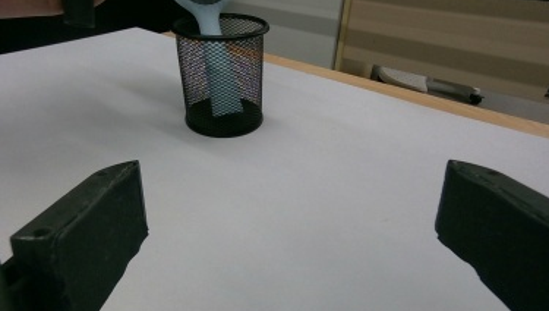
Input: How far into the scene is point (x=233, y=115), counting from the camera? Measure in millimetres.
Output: Around 307 mm.
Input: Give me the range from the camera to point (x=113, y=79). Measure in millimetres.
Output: The camera is 418 mm from point (x=113, y=79).
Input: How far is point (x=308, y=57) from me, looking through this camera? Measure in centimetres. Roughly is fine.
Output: Its depth is about 158 cm.
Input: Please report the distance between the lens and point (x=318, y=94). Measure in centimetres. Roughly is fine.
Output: Roughly 41 cm.
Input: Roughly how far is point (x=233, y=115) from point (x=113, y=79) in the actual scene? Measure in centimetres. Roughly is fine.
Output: roughly 22 cm
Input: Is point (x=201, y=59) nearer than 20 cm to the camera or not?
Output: Nope.
